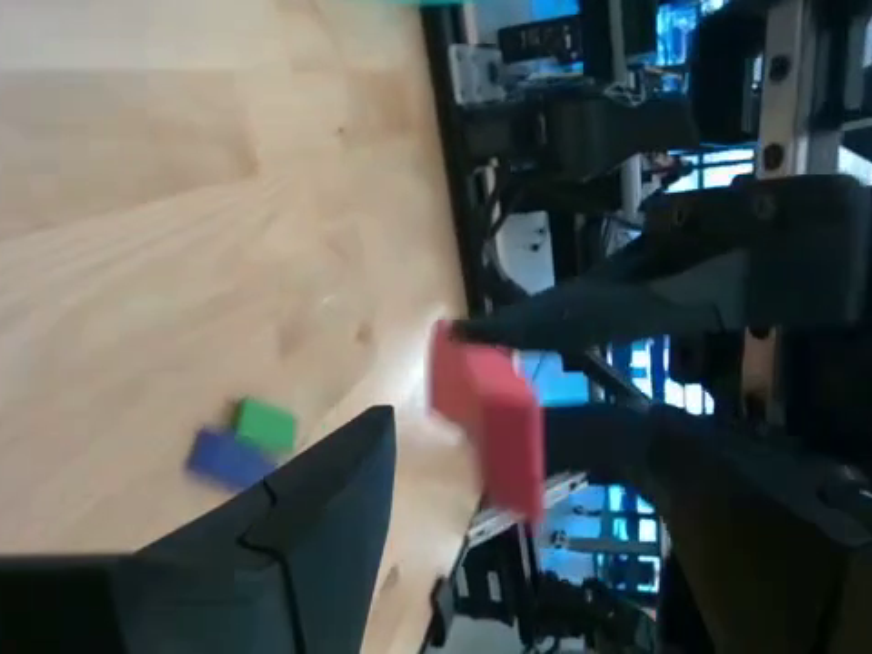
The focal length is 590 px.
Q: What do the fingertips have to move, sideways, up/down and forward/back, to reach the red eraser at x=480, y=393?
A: left: 8mm / up: 8mm / forward: 1mm
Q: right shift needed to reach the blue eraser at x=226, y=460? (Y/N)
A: N
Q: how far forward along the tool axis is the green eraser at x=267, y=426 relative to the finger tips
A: 156mm
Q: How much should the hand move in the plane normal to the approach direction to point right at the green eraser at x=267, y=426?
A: left: 110mm / down: 85mm
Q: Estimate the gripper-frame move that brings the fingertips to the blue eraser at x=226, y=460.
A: left: 120mm / down: 87mm / forward: 129mm
